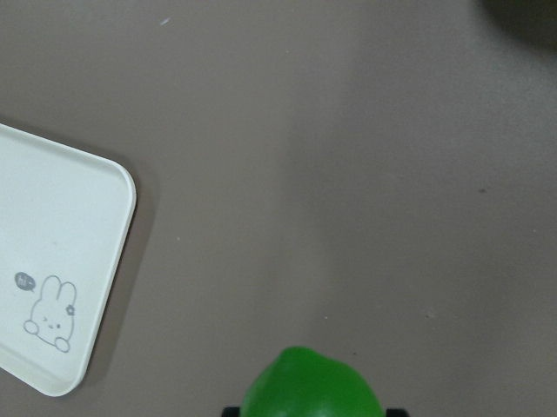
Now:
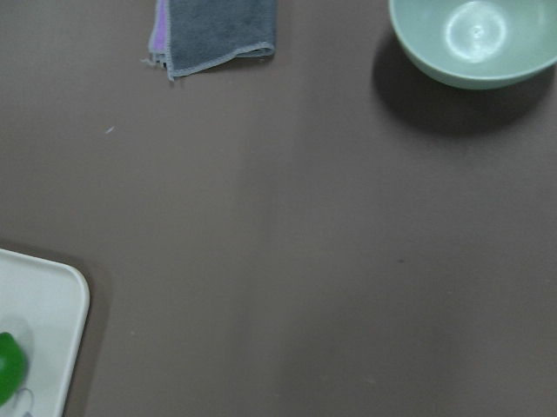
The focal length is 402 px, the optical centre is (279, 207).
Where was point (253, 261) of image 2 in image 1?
[310, 175]
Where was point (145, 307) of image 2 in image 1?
[192, 213]
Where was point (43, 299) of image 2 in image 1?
[88, 195]
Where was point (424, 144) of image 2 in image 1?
[524, 59]
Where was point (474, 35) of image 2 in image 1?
out of view
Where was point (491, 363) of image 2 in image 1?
out of view
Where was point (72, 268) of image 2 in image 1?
[120, 165]
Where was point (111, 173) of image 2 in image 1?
[164, 69]
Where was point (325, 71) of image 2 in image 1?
out of view
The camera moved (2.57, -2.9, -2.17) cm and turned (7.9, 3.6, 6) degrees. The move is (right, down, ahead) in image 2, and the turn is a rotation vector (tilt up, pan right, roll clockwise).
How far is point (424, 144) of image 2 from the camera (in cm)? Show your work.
Match in image 1: (524, 59)
Lens distortion: small
Without the rotation = (524, 59) rotated by (-7.9, -3.6, -6) degrees = (469, 102)
Parallax in x = 469 - 424 = 45 px
Pixels from centre = 469 - 279 = 190 px
Depth = (focal length * move right - pixels from centre * move ahead) / parallax = (402 * 2.57 - 190 * (-2.17)) / 45 = (1033.14 - (-412.3)) / 45 = 1445.44 / 45 = 32.1 cm
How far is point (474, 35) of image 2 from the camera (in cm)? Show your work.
Match in image 1: out of view, so can't triangulate
Depth ≈ 31.9 cm
